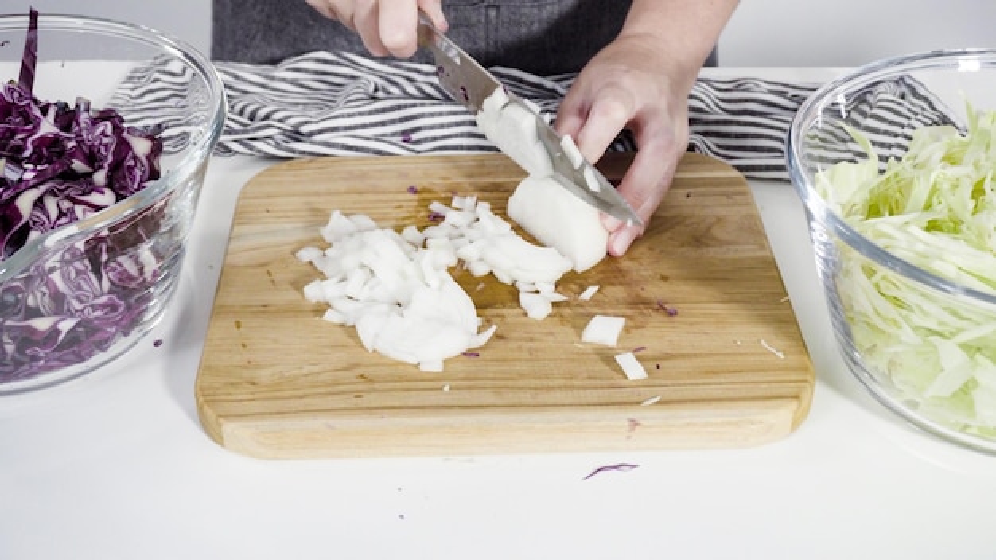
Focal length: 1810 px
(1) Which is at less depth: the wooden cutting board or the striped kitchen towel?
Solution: the wooden cutting board
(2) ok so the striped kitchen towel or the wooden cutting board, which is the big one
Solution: the striped kitchen towel
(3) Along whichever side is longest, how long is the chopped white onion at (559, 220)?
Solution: about 0.08 m
